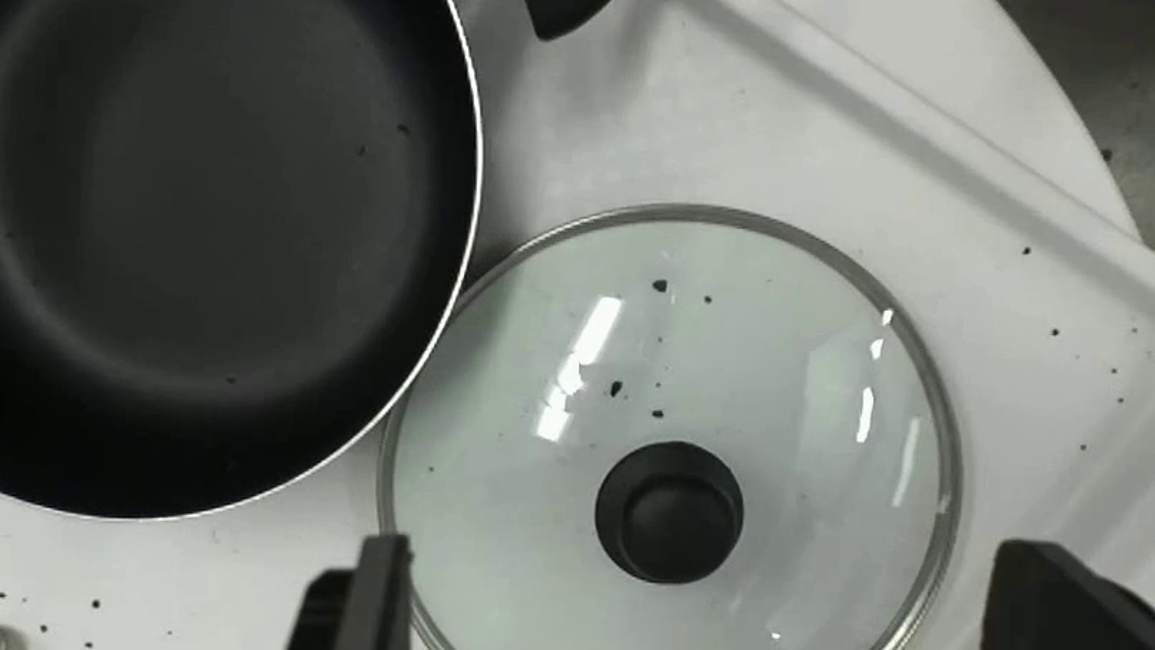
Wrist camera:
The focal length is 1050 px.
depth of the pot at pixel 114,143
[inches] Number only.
17.9
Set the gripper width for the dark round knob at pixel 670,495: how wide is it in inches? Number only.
2.5
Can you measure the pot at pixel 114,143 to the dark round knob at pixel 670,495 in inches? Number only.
11.2
